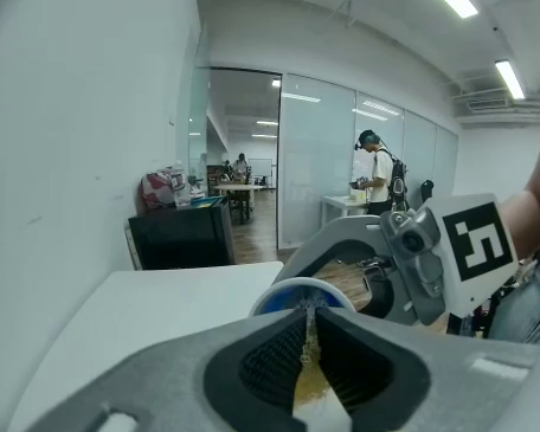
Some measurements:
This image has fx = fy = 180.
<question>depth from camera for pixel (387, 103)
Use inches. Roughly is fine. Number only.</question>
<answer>86</answer>
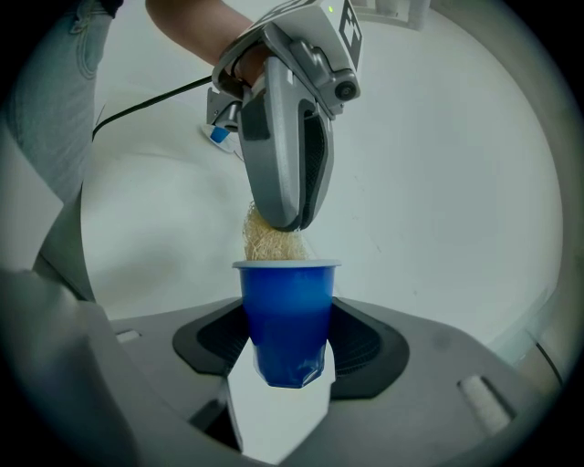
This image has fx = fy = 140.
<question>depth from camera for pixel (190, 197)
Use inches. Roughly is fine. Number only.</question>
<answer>11</answer>
